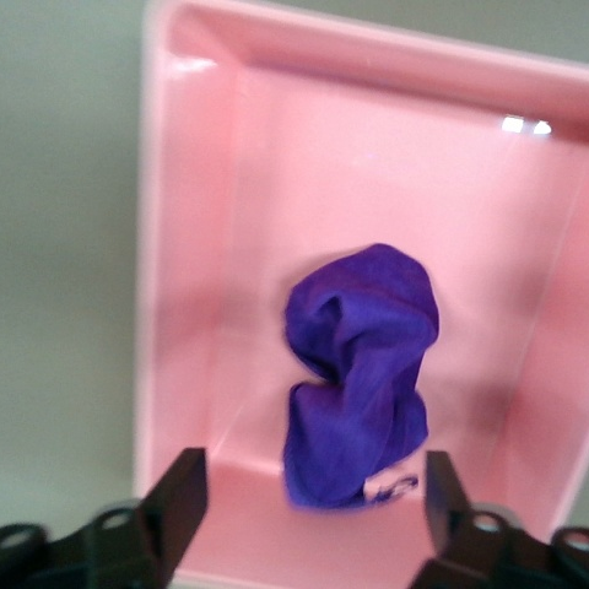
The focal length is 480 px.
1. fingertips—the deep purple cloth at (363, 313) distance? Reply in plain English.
Distance from the claw tips to the deep purple cloth is estimated at 0.128 m.
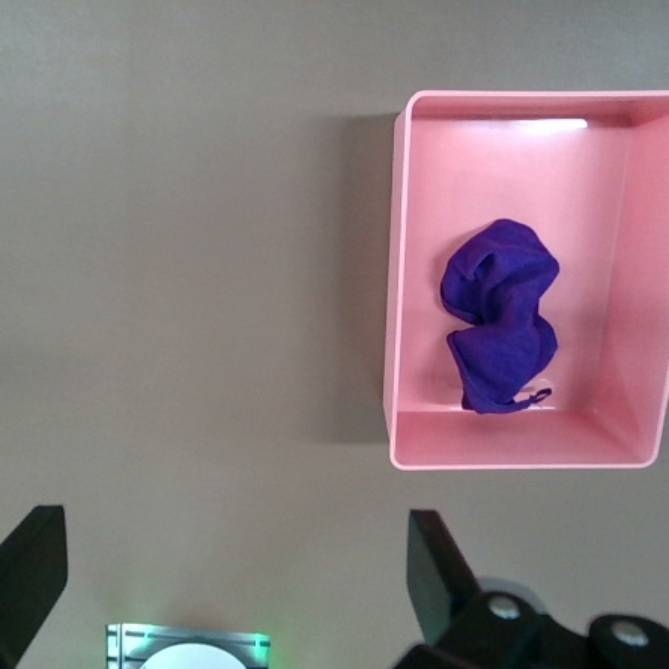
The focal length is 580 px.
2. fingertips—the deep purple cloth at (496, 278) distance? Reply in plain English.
Distance from the claw tips to the deep purple cloth is estimated at 0.432 m.
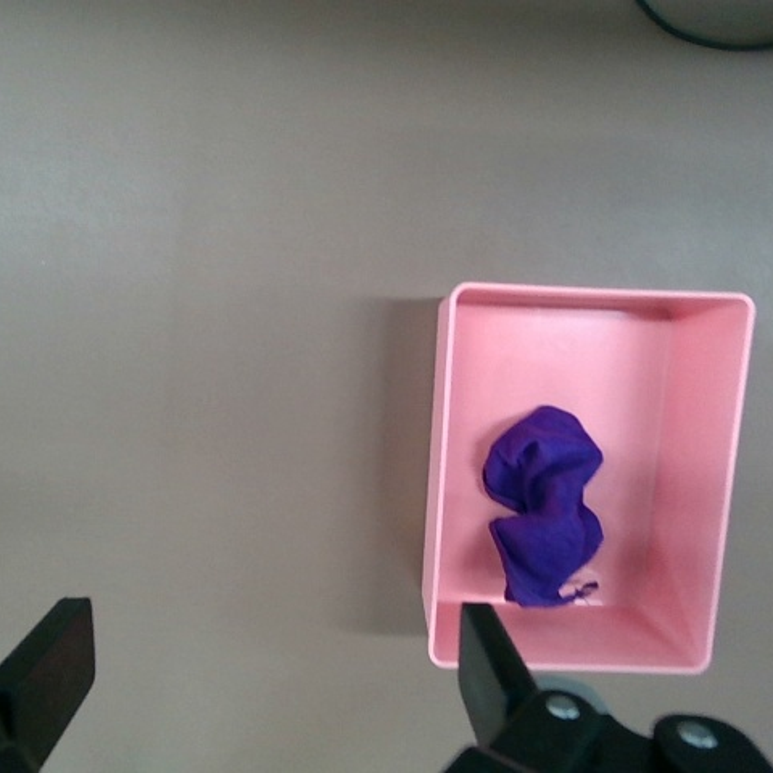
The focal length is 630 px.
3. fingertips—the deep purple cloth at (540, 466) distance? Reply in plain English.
Distance from the claw tips to the deep purple cloth is estimated at 0.445 m.
